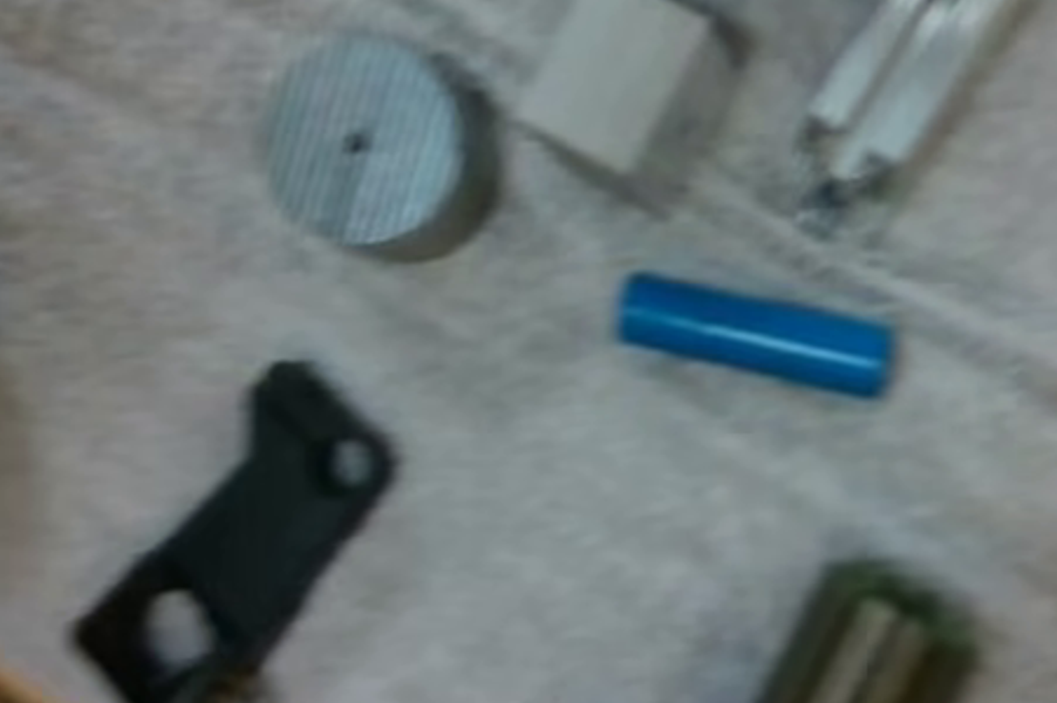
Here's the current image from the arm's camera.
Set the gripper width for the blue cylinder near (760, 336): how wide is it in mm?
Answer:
17 millimetres
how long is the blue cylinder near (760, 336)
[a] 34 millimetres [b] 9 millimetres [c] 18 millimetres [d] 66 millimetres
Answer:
d
